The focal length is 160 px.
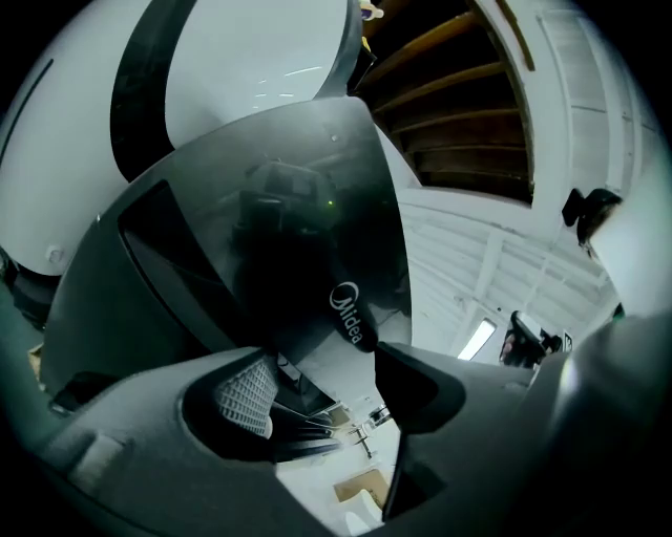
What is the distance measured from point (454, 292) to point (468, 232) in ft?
3.532

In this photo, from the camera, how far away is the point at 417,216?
7.500 ft

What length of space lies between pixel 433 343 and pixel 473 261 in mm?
2636

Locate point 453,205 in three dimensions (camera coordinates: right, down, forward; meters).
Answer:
(1.245, -0.646, 1.386)

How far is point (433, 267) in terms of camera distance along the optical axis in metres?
2.458

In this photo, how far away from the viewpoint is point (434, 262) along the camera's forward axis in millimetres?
2383

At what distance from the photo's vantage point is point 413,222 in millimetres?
2435

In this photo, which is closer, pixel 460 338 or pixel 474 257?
pixel 474 257

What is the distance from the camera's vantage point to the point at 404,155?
148.1 centimetres

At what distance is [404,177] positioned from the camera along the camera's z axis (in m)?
1.702

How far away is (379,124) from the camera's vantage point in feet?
4.053

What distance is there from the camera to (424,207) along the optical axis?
1769mm

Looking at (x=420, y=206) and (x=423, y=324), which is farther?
(x=423, y=324)

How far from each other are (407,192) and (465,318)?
1.983 meters

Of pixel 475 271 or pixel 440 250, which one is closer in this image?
pixel 475 271

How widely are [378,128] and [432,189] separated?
912 mm

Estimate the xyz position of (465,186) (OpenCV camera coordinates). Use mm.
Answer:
(1376, -845, 1284)
